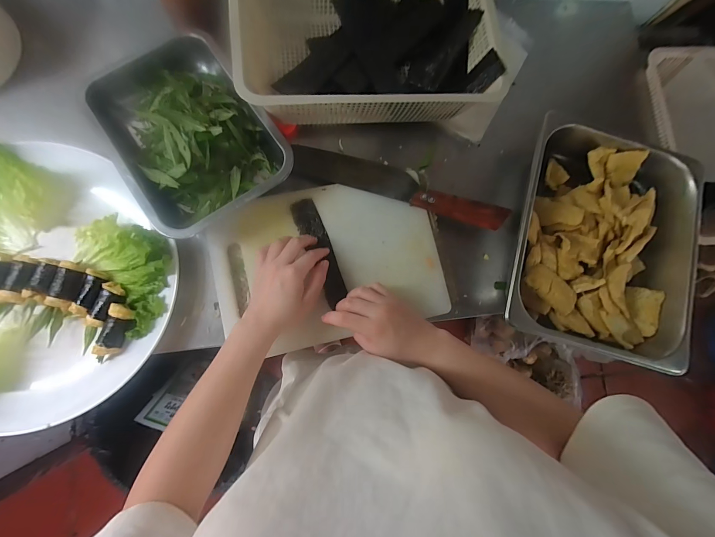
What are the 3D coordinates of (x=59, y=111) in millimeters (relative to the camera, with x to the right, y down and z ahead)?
(-429, -226, 460)

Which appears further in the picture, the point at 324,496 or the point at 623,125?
the point at 623,125

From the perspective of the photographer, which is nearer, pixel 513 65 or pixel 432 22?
pixel 432 22

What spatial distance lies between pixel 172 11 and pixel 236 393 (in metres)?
0.506

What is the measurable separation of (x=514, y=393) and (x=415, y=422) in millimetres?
165

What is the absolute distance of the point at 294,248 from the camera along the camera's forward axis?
395mm

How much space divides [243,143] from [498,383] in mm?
429

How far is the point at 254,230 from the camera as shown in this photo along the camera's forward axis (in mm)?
446

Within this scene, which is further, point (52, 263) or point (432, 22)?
point (432, 22)

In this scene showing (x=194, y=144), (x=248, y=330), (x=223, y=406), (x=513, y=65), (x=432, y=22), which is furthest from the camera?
(x=513, y=65)

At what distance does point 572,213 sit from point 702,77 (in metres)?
0.384

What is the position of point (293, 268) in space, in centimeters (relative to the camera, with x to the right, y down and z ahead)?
(-7.7, 0.0, 38.3)

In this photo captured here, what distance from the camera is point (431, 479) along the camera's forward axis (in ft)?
0.619

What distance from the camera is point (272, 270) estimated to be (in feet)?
1.260

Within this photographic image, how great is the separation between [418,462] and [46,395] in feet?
1.460

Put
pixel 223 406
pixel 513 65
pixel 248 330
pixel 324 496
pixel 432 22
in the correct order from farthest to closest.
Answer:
pixel 513 65 → pixel 432 22 → pixel 248 330 → pixel 223 406 → pixel 324 496

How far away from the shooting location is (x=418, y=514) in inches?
6.97

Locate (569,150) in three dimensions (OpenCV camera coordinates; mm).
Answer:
(325, -180, 489)

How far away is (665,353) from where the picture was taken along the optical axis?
1.390 feet

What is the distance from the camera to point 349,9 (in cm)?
47.1

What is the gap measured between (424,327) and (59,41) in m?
0.663

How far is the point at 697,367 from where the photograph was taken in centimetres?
131.3

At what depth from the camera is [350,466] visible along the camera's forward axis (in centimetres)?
21.3
